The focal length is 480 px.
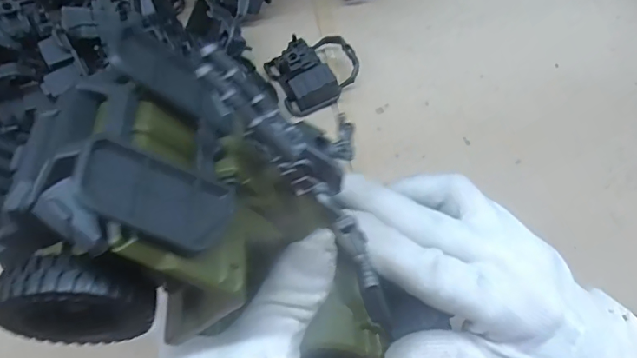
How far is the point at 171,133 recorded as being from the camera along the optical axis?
0.148 meters

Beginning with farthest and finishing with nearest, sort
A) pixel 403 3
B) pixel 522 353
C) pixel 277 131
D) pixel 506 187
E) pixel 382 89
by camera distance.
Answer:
pixel 403 3 → pixel 382 89 → pixel 506 187 → pixel 522 353 → pixel 277 131

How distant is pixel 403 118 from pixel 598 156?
0.165m

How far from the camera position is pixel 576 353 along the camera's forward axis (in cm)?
20.4

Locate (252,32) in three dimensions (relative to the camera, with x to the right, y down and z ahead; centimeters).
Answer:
(-6.4, -14.2, 46.7)

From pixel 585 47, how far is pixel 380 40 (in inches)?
7.75

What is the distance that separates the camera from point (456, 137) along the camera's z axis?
41.3 cm

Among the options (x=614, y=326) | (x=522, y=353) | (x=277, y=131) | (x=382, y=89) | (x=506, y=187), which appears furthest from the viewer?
(x=382, y=89)

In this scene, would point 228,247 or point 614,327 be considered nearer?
point 228,247

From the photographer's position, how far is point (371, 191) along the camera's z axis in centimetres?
21.8

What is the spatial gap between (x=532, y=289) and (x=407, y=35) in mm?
331

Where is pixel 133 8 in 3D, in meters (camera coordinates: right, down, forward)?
(-0.158, -0.145, 0.411)

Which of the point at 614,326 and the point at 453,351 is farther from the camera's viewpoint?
the point at 614,326

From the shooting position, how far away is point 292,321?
0.182 metres

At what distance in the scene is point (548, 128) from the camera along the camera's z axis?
41.6 cm

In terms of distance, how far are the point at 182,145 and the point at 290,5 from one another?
38.0cm

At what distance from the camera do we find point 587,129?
1.364 ft

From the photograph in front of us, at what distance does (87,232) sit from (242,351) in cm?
7.9

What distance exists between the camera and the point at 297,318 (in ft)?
0.600

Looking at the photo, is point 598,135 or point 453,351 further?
point 598,135

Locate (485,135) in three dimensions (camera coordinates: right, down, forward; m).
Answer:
(0.143, -0.038, 0.411)

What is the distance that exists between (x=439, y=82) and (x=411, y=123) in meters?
0.054

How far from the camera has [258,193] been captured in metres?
0.160
